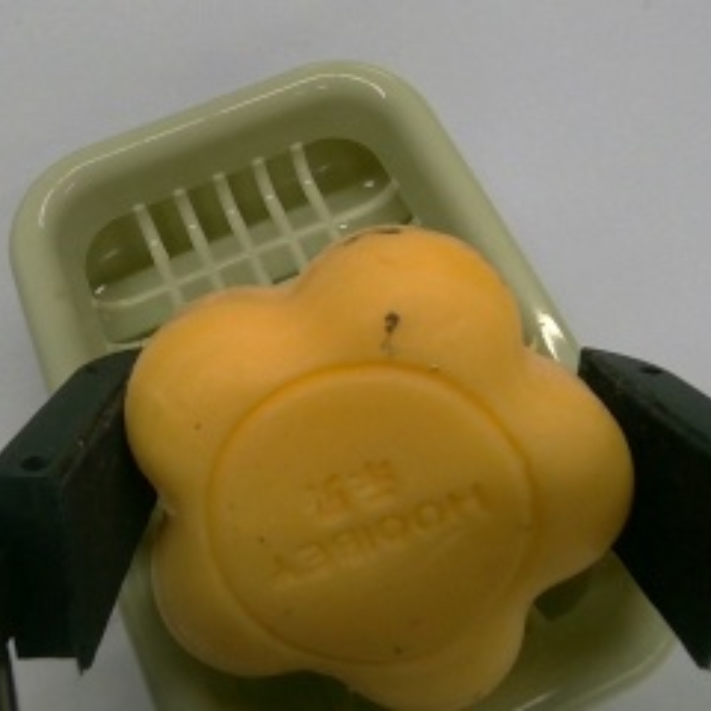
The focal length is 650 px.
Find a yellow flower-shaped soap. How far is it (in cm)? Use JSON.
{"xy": [386, 463], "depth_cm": 6.8}
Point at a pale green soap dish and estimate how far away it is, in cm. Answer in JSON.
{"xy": [197, 205], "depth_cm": 13.4}
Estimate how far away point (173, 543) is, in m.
0.072
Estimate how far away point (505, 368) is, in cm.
6.9
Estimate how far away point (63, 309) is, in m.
0.114
